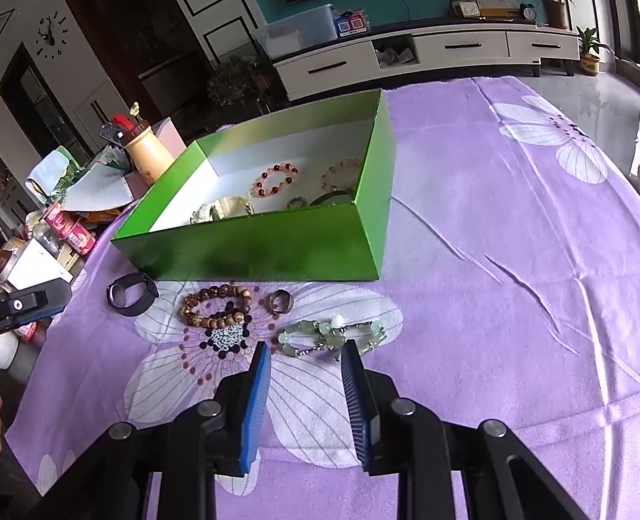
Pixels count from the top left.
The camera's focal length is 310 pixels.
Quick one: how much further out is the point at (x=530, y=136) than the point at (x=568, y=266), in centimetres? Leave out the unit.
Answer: 10.9
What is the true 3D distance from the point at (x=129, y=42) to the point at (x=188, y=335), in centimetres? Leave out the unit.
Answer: 414.6
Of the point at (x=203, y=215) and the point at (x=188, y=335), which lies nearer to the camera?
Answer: point at (x=188, y=335)
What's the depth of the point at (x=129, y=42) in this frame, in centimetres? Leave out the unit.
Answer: 246.4
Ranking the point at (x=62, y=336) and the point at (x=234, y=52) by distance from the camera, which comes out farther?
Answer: point at (x=234, y=52)
